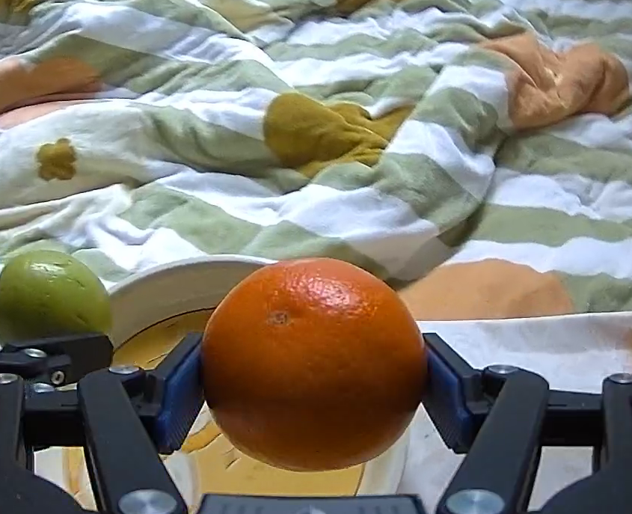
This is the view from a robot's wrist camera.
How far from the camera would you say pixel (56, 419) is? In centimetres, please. 9 cm
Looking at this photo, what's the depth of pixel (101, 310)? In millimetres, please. 200 mm
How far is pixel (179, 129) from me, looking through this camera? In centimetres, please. 68 cm
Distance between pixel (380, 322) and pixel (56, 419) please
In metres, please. 0.07 m
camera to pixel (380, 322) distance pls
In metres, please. 0.12 m
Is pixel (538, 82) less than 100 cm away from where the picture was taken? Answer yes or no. Yes
